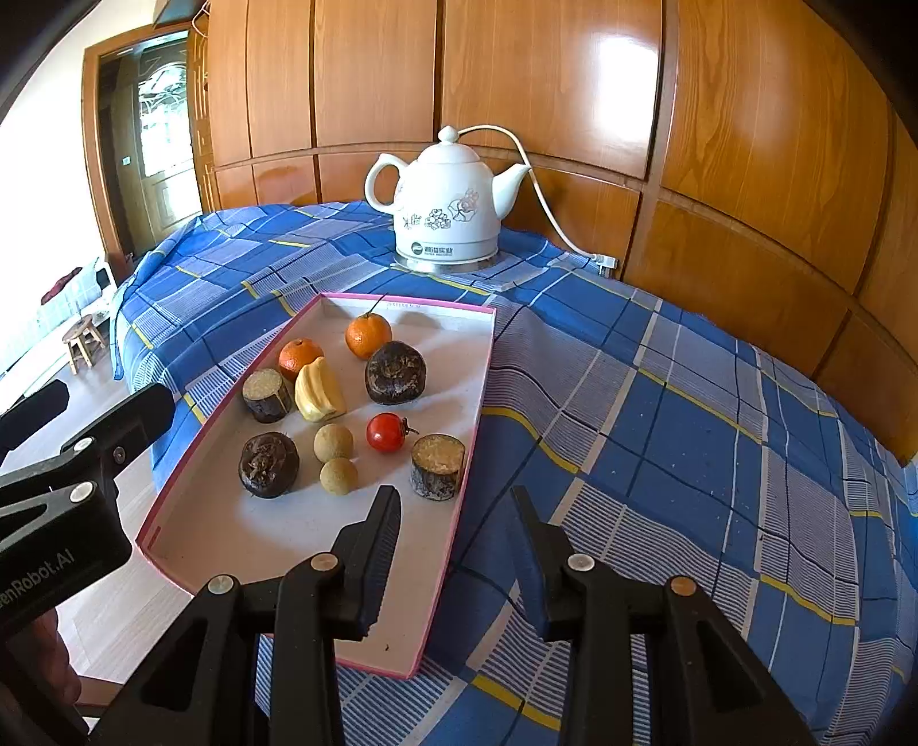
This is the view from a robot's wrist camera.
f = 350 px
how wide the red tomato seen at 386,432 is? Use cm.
Probably around 2.7 centimetres.
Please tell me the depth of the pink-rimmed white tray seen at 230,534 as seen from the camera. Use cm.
18.3 centimetres from the camera.
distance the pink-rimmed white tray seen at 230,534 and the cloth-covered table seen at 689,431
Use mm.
Roughly 374 millimetres.
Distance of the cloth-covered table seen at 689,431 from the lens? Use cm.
That's 26.8 centimetres.
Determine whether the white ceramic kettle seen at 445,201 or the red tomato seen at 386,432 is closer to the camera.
The closer one is the red tomato.
